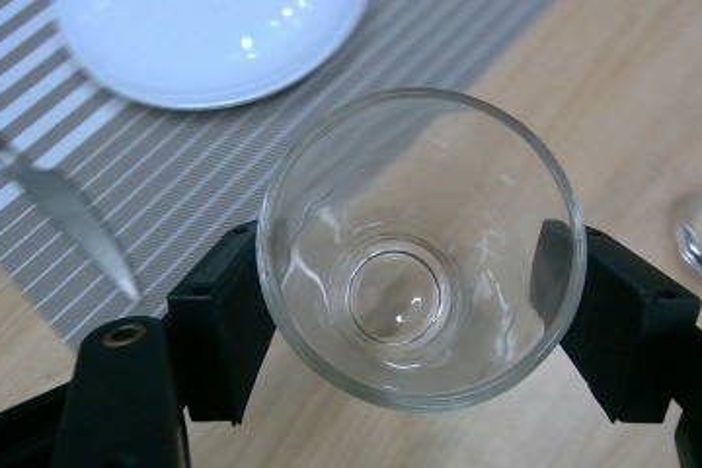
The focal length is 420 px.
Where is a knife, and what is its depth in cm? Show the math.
Location: (51, 195)
Edges: (39, 206), (65, 180)
Size in the image = sqrt((65 - 39)^2 + (206 - 180)^2) = 37 px
True size: about 2.1 cm
Depth = focal length * true size / size in the image = 420 * 2.1 / 37 = 23.8 cm
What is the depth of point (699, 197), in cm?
23.4
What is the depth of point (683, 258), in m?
0.226
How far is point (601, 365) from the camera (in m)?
0.082
